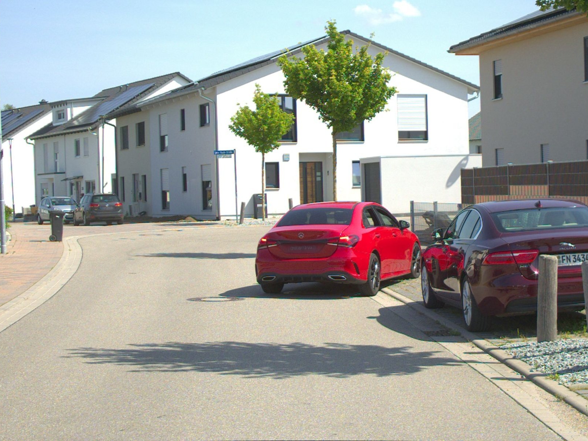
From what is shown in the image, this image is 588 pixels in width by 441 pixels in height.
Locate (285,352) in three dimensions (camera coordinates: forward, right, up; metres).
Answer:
(12.42, -0.08, -1.30)

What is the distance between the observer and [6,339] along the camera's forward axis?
13.7 metres

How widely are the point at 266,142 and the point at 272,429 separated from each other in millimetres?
41842

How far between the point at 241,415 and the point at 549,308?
14.2 ft

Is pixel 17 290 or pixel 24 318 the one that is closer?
pixel 24 318

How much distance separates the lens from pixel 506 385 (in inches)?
402

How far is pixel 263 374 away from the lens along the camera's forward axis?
1082 cm

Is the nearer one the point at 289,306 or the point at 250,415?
the point at 250,415

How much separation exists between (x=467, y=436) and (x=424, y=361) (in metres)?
3.77

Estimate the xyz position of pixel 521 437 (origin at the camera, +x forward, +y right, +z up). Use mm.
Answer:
(8059, 1458, -1381)

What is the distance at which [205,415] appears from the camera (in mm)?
8854

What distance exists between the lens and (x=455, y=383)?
10.4 meters

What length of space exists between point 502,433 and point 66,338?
6757 mm

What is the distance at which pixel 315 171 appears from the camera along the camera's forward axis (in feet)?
194

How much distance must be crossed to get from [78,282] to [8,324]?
21.0 ft

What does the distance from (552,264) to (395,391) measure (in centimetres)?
282

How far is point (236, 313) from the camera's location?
16.5 m

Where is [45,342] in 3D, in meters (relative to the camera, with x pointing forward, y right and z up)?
(13.38, -2.63, -1.28)

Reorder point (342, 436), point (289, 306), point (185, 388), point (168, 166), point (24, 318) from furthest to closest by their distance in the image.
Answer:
point (168, 166), point (289, 306), point (24, 318), point (185, 388), point (342, 436)

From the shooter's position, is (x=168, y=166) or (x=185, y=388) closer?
(x=185, y=388)

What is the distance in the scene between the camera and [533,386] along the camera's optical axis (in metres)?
10.2

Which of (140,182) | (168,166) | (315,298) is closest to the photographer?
(315,298)

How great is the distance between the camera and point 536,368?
10.9 m
